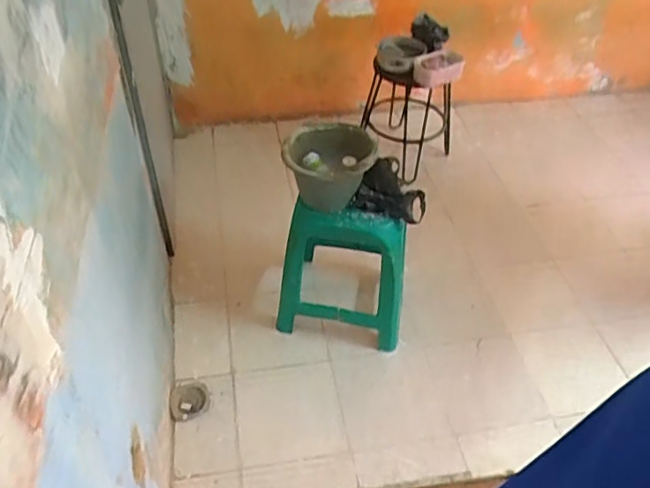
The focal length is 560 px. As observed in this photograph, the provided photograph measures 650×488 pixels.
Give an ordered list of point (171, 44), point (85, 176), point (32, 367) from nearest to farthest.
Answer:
1. point (32, 367)
2. point (85, 176)
3. point (171, 44)

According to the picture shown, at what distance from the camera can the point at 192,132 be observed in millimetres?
2822

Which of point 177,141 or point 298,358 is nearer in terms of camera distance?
point 298,358

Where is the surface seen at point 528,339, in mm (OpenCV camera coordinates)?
(659, 307, 1826)

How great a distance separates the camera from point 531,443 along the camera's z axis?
156.3 centimetres

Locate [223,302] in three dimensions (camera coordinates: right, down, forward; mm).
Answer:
(-344, 200, 1919)

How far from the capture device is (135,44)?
252.7cm

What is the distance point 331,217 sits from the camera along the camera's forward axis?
156.5cm

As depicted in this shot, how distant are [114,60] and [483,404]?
138.4 centimetres

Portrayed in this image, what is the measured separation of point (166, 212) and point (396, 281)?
841mm

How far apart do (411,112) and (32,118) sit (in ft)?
7.559

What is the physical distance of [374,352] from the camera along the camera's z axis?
176.1 centimetres

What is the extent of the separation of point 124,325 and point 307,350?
27.66 inches

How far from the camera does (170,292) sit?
1925 mm

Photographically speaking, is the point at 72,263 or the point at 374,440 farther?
the point at 374,440

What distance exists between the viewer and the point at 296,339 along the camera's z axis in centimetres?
179.6

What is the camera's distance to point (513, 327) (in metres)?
1.846

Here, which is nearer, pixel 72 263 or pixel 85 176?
pixel 72 263

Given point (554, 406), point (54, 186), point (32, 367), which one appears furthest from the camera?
point (554, 406)

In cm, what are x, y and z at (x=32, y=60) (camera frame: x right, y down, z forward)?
(-41.3, -25.9, 79.6)

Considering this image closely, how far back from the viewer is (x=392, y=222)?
1.575m

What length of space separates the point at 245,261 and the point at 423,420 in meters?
0.803

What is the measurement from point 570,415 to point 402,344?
1.710 feet
